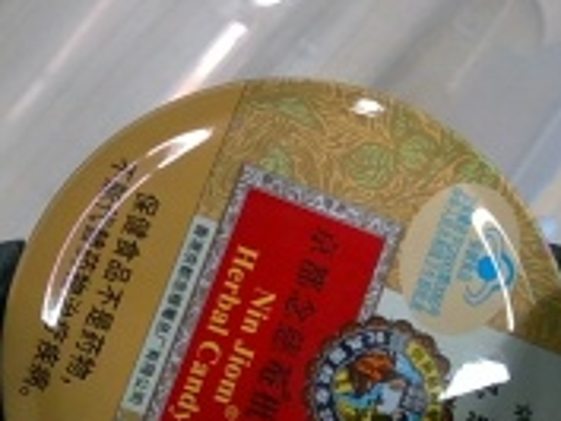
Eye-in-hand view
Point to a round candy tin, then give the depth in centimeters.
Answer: (290,349), 7.7 cm
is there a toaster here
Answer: No
